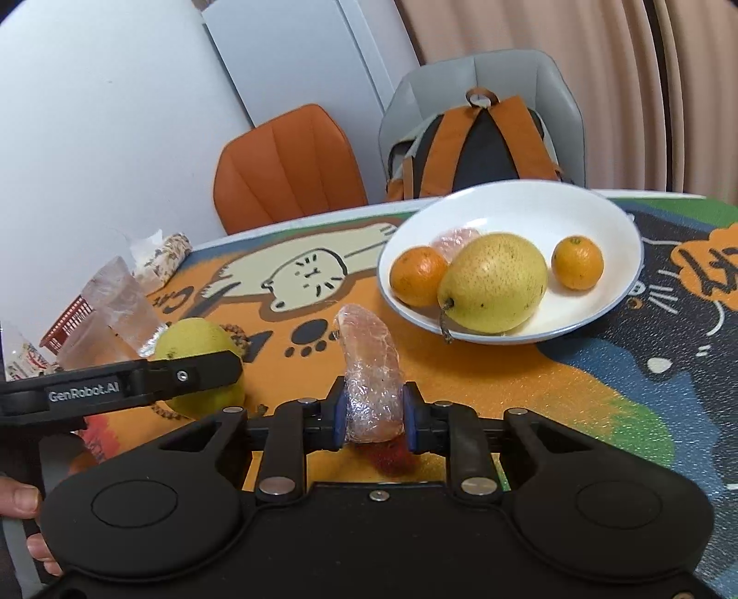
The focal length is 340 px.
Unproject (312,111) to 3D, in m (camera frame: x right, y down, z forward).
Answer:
(-0.199, -0.578, 0.905)

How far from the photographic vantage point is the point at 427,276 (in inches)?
8.42

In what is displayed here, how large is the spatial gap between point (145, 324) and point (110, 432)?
0.482 feet

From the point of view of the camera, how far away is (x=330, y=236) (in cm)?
43.9

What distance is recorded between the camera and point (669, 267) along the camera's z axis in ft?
0.667

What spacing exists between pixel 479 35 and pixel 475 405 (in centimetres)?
136.9

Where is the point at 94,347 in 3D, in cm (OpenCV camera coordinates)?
(-31.9, 4.9, 28.5)

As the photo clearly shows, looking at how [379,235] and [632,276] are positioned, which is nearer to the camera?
[632,276]

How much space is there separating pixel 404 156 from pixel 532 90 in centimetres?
31.5

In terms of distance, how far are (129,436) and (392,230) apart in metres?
0.379

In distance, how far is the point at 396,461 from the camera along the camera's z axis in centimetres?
17.8

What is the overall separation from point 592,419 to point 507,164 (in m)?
0.502

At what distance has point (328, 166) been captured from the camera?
94.5 cm

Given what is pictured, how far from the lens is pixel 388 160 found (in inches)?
28.49

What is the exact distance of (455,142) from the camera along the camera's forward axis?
23.32 inches

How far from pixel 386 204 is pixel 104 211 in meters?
0.749

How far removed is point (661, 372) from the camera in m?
0.152

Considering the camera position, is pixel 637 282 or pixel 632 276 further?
pixel 637 282

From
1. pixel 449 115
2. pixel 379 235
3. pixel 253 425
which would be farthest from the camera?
pixel 449 115

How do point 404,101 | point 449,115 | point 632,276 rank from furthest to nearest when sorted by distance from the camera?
1. point 404,101
2. point 449,115
3. point 632,276

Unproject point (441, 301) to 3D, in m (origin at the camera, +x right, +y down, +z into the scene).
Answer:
(0.036, -0.001, 0.197)

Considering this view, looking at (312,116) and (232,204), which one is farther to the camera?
(232,204)

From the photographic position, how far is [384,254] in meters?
0.278
